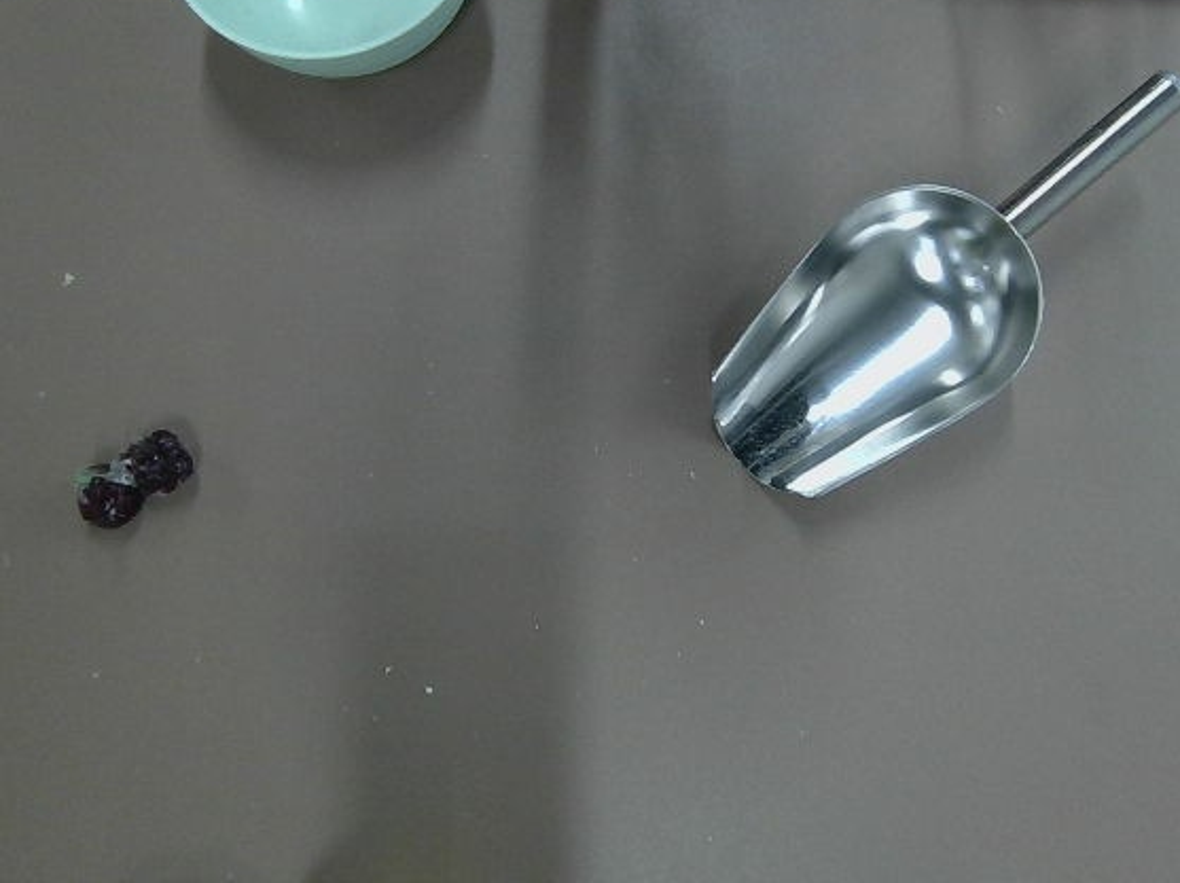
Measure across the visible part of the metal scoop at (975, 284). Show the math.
Physical span ~ 8.7 cm
Edge pixels: (886, 195), (1034, 343)
Apparent span = sqrt((1034 - 886)**2 + (343 - 195)**2) = 209 px
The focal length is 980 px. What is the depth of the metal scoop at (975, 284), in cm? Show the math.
Depth = focal length * physical span / apparent span = 980 * 8.7 / 209 = 40.8 cm
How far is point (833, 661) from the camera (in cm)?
41.7
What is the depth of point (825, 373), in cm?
41.6
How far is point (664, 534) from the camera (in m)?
0.426
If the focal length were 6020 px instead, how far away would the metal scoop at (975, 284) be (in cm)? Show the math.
Depth = focal length * physical span / apparent span = 6020 * 8.7 / 209 = 250.6 cm
